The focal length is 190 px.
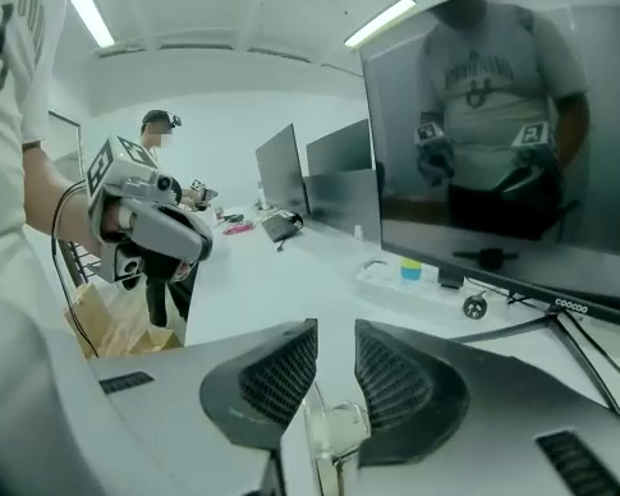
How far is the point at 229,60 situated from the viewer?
227.5 cm

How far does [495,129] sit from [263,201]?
1.714 metres

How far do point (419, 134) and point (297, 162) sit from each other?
1.844 feet

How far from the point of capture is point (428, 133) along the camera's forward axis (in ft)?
0.639

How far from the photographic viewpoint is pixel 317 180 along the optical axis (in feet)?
2.879

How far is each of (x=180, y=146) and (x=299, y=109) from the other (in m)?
2.041

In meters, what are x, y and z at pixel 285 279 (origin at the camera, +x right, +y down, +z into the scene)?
(-0.067, 0.087, 0.535)

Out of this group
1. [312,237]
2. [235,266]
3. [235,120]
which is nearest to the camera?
[235,266]

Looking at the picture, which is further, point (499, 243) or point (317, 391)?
point (317, 391)

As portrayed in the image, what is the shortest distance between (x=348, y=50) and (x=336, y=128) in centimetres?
170.9

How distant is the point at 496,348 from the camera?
194mm

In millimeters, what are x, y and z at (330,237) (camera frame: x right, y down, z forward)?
(85, -45, 798)

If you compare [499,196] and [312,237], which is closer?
[499,196]

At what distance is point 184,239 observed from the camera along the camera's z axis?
16.6cm

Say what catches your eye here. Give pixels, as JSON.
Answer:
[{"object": "metal clip", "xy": [335, 430]}]

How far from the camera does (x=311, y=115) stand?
9.881 ft

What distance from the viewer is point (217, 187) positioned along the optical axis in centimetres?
269.0

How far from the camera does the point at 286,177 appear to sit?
83.8 centimetres
